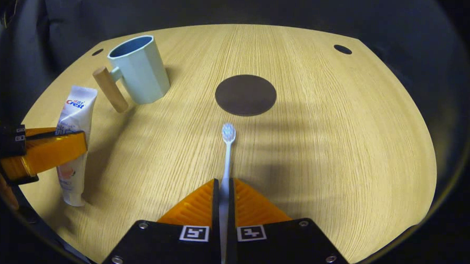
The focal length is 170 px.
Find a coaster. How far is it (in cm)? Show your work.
Position in the image: (246, 95)
Edge pixels: (215, 95), (276, 95)
Apparent span = 276 - 215 = 61 px
True span ≈ 9.3 cm
Depth = focal length * true span / apparent span = 170 * 9.3 / 61 = 25.9 cm
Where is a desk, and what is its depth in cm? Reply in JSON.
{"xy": [330, 136], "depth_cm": 18.1}
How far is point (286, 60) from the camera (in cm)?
31.1
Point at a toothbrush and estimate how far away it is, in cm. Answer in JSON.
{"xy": [227, 151], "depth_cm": 17.4}
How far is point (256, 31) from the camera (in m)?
0.431
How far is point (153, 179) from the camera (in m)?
0.167
